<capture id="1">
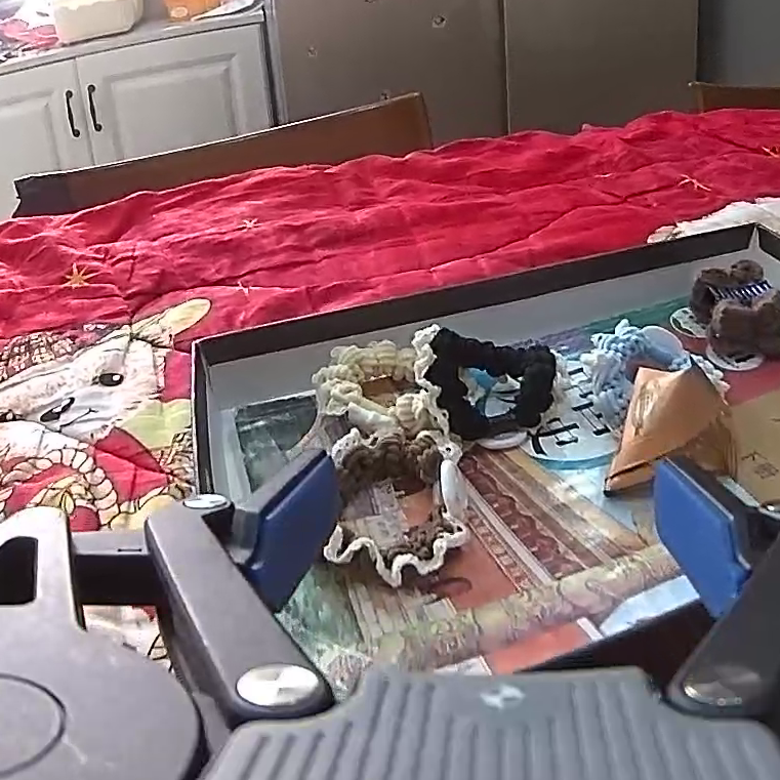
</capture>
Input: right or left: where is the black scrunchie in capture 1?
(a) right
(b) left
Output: a
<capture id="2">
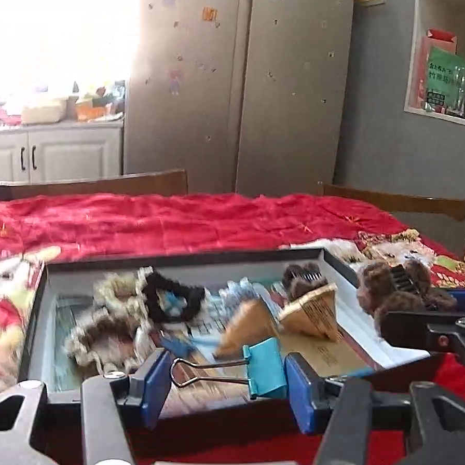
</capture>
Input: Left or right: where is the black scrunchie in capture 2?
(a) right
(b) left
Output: b
